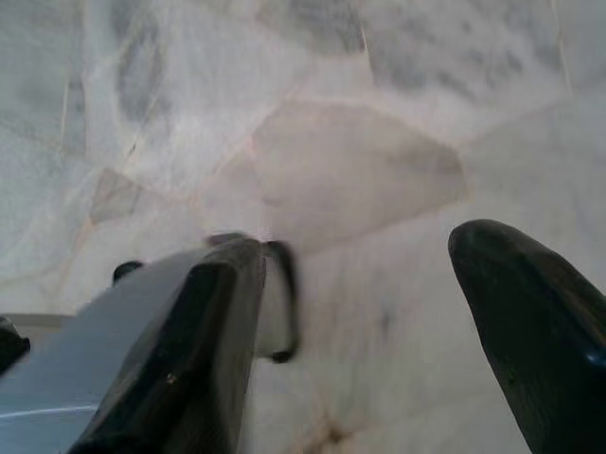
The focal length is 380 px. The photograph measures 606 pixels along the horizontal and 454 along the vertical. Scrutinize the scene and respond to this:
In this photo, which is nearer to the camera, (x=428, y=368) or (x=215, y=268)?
(x=215, y=268)

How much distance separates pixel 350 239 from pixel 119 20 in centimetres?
53.9

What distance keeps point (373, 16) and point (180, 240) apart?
494 millimetres

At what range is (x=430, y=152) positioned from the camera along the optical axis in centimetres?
63.5

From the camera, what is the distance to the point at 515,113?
0.632m

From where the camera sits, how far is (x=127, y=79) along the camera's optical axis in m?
0.644

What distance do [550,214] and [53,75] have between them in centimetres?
87.5

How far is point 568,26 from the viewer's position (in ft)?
2.058

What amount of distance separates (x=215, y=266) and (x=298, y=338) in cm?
60.1

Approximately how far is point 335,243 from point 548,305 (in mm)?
577

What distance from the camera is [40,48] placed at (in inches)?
25.65

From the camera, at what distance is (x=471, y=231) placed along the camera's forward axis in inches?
3.67

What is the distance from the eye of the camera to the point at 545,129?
632mm

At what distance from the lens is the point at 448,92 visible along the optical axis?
0.632m

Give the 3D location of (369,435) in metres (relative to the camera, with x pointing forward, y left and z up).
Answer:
(0.647, -0.114, -0.365)

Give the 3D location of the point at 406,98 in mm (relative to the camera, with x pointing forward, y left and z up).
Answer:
(632, -172, 204)

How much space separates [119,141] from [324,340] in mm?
483

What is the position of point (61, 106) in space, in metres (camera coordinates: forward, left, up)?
(0.651, 0.414, 0.198)

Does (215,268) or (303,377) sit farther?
(303,377)

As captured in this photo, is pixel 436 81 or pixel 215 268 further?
pixel 436 81

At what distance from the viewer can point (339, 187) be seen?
63.6 cm
